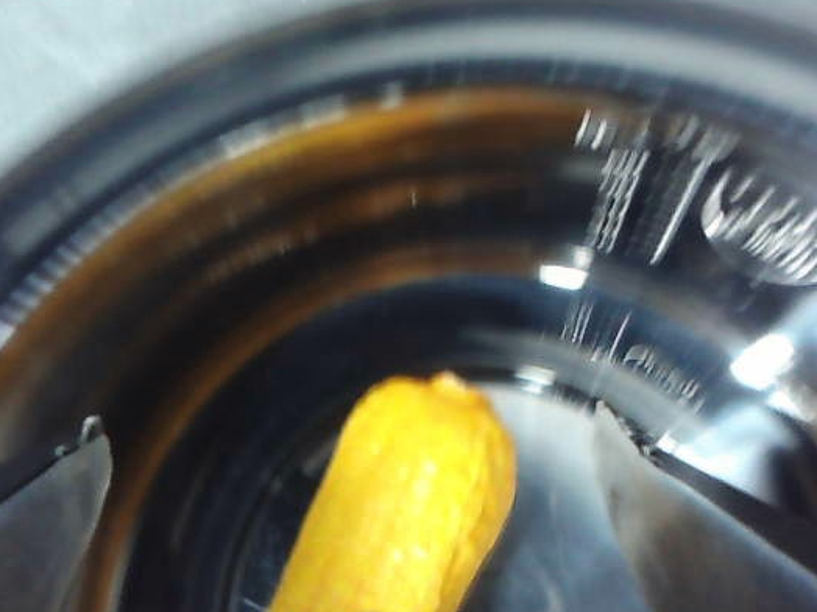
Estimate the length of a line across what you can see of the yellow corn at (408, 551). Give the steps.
Physical size ≈ 3.7 cm
Endpoints: (309, 509), (472, 578)
Apparent size = √((472 - 309)² + (578 - 509)²) = 177 px
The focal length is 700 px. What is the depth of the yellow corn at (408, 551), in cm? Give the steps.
Distance = focal length · physical size / apparent size = 700 · 3.7 / 177 = 14.6 cm
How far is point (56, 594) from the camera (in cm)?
11.1
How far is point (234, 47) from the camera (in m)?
0.140
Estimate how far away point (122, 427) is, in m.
0.169
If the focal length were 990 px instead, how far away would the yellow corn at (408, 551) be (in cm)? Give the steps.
Distance = focal length · physical size / apparent size = 990 · 3.7 / 177 = 20.7 cm
